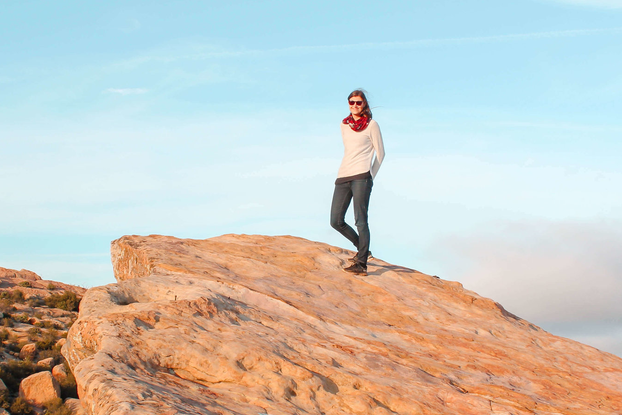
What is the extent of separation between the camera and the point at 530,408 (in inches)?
309

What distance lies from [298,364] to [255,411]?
114 centimetres

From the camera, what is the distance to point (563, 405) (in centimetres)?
821

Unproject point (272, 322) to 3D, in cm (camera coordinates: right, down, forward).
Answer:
(-46, 136, 855)

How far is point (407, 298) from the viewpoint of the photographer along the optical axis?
10.9m

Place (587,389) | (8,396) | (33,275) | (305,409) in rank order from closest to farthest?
(305,409) < (587,389) < (8,396) < (33,275)

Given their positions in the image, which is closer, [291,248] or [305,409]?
[305,409]

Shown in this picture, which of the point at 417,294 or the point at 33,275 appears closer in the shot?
the point at 417,294

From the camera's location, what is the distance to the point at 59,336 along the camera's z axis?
25019mm

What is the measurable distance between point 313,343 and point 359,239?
12.1 feet

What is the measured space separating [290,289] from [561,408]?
148 inches

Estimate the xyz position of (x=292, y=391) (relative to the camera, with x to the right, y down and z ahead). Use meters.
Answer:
(-0.18, 1.77, 6.99)

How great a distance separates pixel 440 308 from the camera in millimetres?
10802

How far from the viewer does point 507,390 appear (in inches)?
324

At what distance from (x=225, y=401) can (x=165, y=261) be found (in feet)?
13.7

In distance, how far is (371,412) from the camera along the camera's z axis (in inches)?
273

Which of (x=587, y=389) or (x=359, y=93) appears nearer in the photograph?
(x=587, y=389)

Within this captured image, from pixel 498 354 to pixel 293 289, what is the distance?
2.81m

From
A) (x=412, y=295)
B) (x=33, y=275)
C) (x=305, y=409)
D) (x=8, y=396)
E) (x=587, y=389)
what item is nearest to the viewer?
(x=305, y=409)

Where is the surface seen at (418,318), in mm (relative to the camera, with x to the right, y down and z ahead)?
(1475, 1540, 10172)

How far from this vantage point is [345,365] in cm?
783

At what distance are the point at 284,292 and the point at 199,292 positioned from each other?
130cm

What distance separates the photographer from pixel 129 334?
23.4ft
